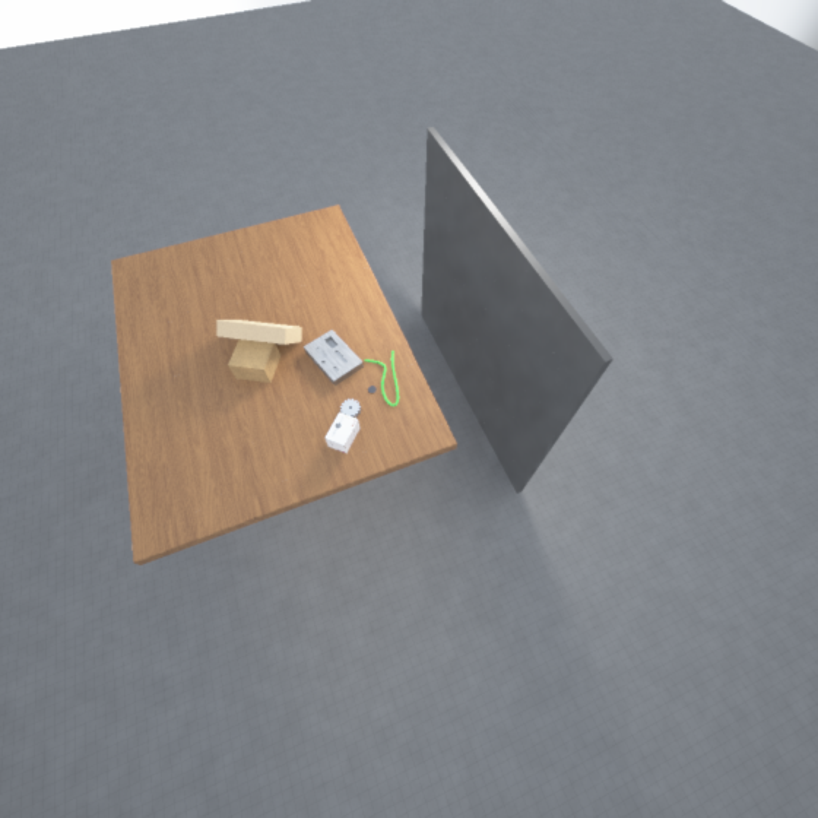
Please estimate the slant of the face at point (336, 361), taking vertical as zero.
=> 88°.
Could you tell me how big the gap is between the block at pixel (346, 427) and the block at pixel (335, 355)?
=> 4.0 inches.
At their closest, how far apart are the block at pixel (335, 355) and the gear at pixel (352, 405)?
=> 2.3 inches.
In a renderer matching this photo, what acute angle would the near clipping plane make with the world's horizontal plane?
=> 30°.
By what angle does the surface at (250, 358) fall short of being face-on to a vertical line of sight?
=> 0°.
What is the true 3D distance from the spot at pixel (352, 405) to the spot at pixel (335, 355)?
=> 5.9 inches.
